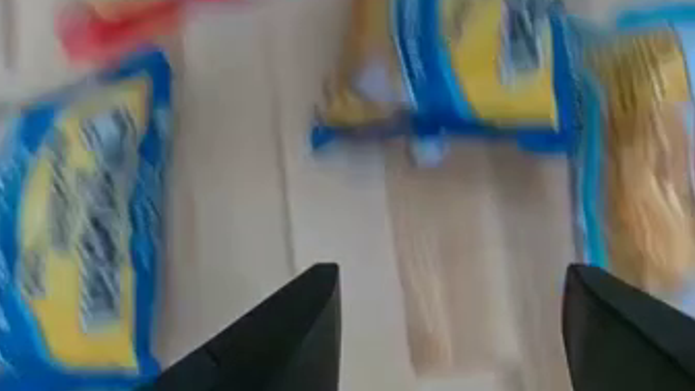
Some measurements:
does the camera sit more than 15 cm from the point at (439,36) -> yep
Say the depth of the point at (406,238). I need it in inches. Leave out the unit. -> 11.1
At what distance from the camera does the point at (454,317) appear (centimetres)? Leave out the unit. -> 27.2
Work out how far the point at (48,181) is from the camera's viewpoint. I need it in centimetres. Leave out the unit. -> 28.5
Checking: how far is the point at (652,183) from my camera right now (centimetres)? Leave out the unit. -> 23.1
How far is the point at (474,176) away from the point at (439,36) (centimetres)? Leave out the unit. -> 7.0
